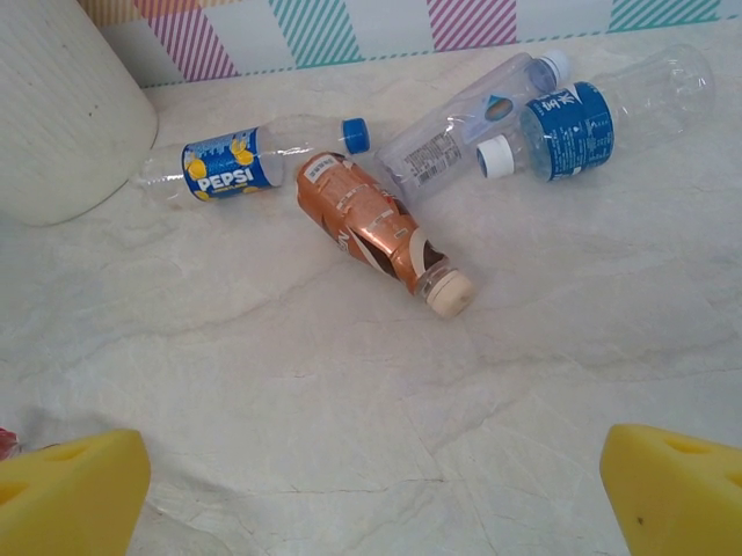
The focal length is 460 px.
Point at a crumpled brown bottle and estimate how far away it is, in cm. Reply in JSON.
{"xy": [365, 226], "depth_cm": 33.2}
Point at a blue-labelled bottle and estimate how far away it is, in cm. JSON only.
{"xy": [591, 110], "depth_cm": 31.5}
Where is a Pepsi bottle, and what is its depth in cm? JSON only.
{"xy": [226, 166], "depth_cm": 41.2}
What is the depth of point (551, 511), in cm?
25.8
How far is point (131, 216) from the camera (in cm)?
49.8
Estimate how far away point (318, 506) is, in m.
0.294
